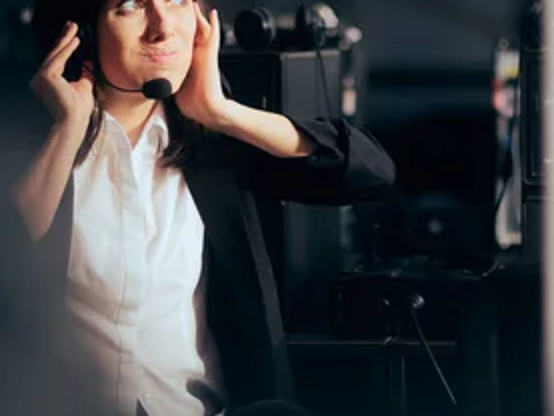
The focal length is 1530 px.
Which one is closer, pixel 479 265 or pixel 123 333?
pixel 123 333

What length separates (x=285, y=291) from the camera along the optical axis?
2333mm

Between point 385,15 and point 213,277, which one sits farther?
point 385,15

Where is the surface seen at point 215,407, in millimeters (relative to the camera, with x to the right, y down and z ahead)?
(-84, 270, 2085)

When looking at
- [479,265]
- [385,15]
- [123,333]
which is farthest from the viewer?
[385,15]

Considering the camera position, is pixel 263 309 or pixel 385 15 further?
pixel 385 15

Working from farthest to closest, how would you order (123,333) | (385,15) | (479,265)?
1. (385,15)
2. (479,265)
3. (123,333)

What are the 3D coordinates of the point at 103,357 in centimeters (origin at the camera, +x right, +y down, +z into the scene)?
(-23, 20, 204)

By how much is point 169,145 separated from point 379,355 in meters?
0.49

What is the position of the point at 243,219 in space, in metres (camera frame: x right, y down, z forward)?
(-0.05, 0.02, 2.12)

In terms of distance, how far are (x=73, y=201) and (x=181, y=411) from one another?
0.32m

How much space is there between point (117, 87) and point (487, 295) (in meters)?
0.73

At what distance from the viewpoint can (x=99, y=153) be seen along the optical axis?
2.08 m

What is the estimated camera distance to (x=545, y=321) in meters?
2.55

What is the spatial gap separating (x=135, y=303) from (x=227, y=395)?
0.18 meters

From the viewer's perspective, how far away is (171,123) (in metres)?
2.10

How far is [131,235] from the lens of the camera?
2.07 meters

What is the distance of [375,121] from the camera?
3145 mm

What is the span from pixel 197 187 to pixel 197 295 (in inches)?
5.9

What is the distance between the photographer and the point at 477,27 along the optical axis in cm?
585

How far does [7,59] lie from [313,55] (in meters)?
0.58

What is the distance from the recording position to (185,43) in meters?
2.07

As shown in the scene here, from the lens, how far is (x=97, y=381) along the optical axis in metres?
2.05
